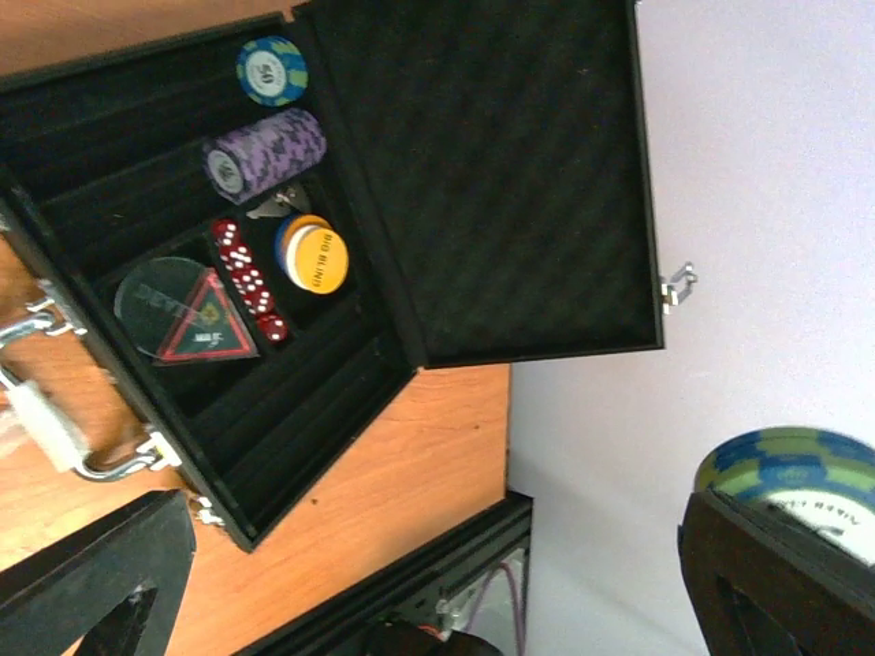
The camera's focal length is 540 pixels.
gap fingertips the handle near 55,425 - 27 centimeters
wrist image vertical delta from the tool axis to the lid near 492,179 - 1 centimeter up
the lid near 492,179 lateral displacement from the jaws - 4 centimeters to the right
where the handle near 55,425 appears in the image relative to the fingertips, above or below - above
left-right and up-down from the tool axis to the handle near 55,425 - 20 centimeters to the left, 9 centimeters down
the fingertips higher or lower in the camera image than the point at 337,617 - higher
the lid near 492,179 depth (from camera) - 38 centimeters
